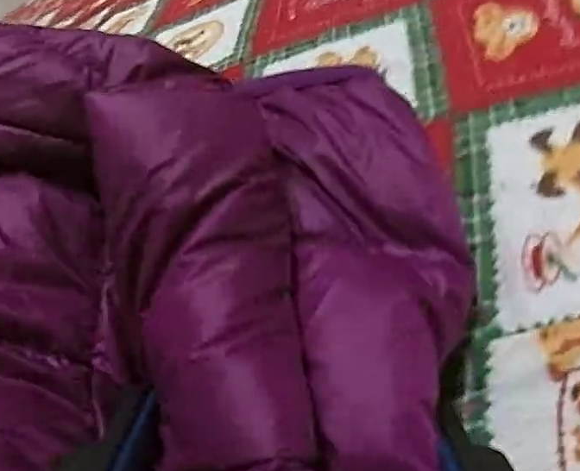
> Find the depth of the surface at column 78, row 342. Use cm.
12.0 cm.
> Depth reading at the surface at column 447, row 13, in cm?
21.0 cm.
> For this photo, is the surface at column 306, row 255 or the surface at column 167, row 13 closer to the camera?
The surface at column 306, row 255.
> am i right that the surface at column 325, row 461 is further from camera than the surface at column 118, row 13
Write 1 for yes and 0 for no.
0
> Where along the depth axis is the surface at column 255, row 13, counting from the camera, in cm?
29.7 cm.
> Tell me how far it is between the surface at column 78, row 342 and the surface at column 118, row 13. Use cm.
42.1 cm.
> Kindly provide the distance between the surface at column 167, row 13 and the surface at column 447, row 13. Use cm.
23.8 cm.
